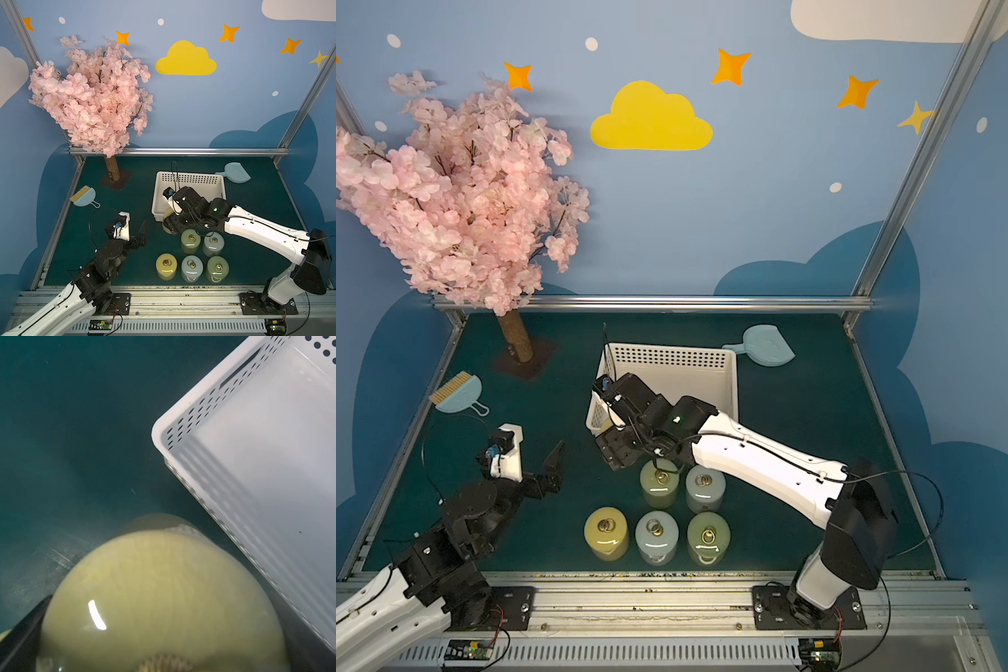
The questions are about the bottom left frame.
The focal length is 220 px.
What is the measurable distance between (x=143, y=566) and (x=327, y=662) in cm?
5.5

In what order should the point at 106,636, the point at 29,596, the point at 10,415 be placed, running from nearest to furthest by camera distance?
1. the point at 106,636
2. the point at 29,596
3. the point at 10,415

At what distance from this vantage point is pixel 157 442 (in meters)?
0.213

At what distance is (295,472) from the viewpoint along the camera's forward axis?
0.296m

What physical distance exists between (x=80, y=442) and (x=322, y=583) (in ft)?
1.115

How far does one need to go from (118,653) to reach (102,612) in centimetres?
1.2

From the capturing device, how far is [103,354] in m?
0.308

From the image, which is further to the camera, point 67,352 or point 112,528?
point 67,352

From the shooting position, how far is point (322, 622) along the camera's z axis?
27.8cm

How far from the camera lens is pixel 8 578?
0.272m

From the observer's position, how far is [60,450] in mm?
291

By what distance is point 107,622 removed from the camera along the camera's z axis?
2.70 inches

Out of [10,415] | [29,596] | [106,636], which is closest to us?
[106,636]

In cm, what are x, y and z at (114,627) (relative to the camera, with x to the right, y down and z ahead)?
(-1.6, 3.4, 6.8)

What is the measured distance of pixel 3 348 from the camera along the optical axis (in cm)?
30.4

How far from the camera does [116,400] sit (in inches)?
11.86

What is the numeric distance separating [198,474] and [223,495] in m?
0.039

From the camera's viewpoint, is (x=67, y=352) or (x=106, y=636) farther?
(x=67, y=352)

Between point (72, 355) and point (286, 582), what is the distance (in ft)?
1.313

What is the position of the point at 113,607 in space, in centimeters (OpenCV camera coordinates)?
(-1.7, 2.9, 6.9)

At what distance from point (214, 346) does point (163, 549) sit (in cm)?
33.8

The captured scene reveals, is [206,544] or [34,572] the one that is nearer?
[206,544]

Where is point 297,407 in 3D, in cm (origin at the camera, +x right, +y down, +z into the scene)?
(16.9, -11.9, 30.5)
